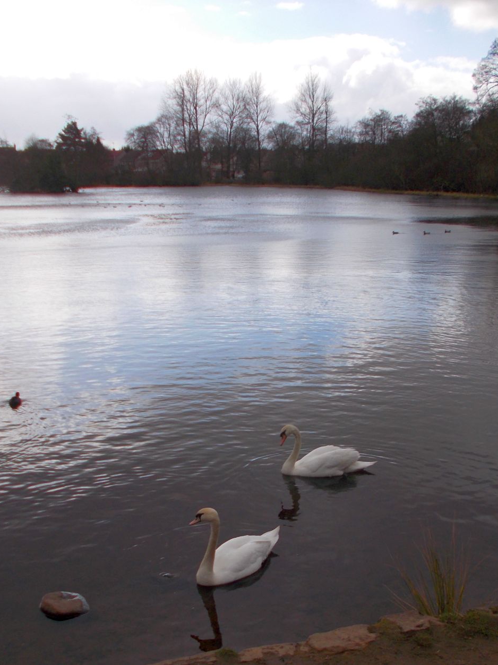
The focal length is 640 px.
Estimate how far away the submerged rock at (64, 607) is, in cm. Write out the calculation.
Edges: (39, 606), (89, 606)
Real span ≈ 35.2 cm
Span in the image = 89 - 39 = 50 px
Distance = focal length · real span / span in the image = 640 · 35.2 / 50 = 450.6 cm
